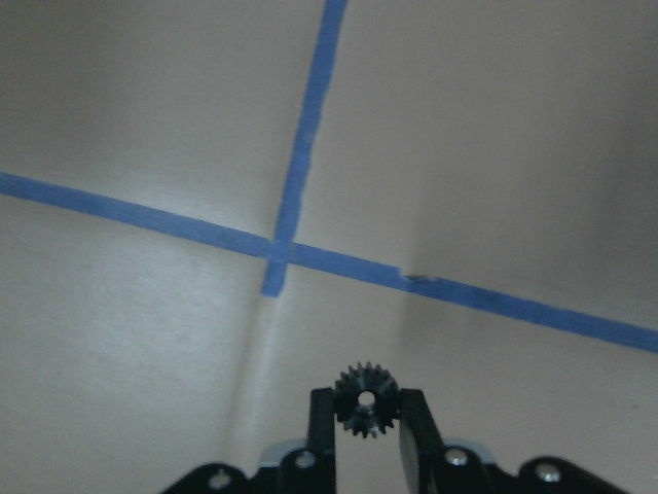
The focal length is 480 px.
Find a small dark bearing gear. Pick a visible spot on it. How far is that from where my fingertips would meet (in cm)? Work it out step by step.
Where the fingertips would meet: pixel (366, 419), depth ≈ 16.0 cm
Small dark bearing gear: pixel (366, 393), depth ≈ 15.9 cm
Forward = object depth - fingertip depth = 15.9 - 16.0 = -0.1 cm
Right of the fingertips ≈ 0.0 cm
Down from the fingertips ≈ -0.9 cm
Total distance = sqrt(forward^2 + right^2 + down^2) = sqrt((-0.1)^2 + 0.0^2 + (-0.9)^2) = 0.9 cm
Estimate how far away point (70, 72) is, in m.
0.22
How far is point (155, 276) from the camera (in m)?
0.22
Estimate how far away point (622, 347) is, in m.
0.21
